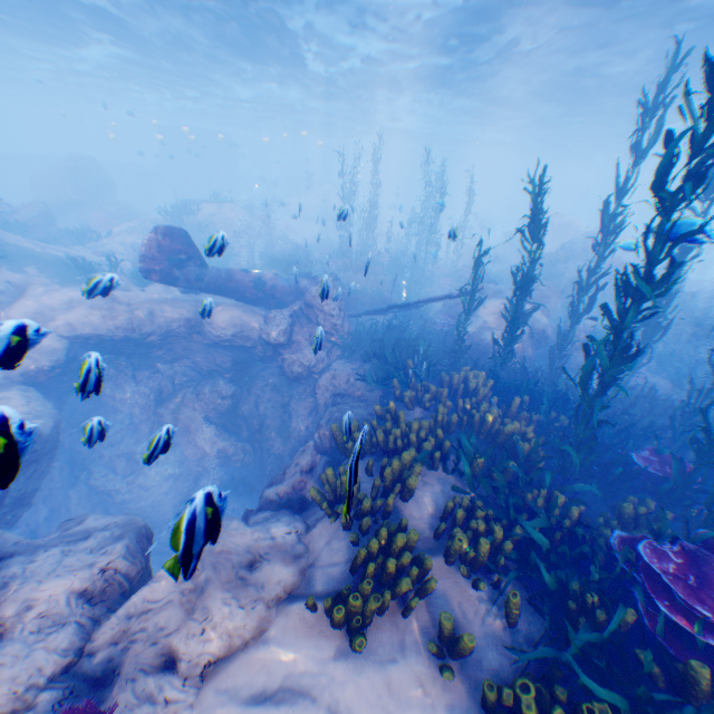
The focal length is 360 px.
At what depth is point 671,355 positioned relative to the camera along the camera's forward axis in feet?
43.7

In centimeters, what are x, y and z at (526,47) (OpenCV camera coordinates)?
(859, -1573, 1814)

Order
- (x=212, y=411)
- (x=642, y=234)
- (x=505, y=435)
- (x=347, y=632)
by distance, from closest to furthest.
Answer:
(x=347, y=632), (x=642, y=234), (x=505, y=435), (x=212, y=411)

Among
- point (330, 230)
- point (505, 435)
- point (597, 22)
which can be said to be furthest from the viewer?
point (330, 230)

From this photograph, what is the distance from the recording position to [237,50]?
75.5 feet

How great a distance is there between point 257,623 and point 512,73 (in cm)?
2882

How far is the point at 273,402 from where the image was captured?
12320mm

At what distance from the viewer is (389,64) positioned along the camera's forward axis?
22.4 meters

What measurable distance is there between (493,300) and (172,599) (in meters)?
13.1

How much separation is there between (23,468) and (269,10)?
71.1 feet

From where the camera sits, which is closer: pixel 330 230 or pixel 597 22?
pixel 597 22

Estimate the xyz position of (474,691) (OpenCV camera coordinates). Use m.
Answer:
(1.27, 3.62, 3.87)

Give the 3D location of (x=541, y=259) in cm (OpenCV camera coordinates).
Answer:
(1194, -631, 2309)

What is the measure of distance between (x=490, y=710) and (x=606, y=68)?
27953 mm

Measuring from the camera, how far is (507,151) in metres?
48.8

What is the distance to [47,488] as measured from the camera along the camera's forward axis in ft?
38.5

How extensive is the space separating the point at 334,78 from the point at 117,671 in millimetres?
32930

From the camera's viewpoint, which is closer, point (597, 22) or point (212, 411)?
point (212, 411)

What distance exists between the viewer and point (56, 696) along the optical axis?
3.63 m

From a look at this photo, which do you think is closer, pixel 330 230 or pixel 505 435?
pixel 505 435

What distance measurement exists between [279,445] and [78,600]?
7.38m

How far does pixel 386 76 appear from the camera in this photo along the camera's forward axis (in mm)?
24688

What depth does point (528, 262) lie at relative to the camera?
26.7 feet
